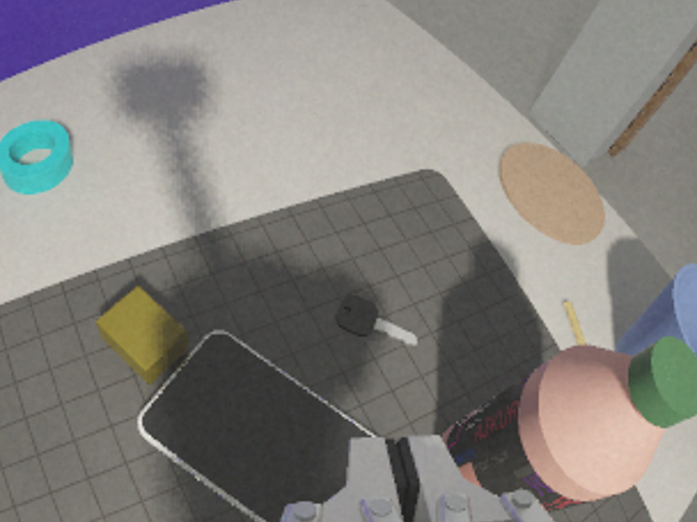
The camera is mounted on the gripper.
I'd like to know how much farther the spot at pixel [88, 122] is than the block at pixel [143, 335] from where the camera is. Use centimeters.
9.7 centimeters.
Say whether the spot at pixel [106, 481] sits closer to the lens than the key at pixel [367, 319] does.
Yes.
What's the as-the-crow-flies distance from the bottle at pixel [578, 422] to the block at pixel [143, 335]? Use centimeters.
20.4 centimeters.
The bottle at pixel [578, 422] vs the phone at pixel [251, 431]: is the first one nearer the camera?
Yes.
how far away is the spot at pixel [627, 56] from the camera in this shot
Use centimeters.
164.7 centimeters.
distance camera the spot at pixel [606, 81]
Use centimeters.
175.6 centimeters.
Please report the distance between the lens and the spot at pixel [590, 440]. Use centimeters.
18.3 centimeters.
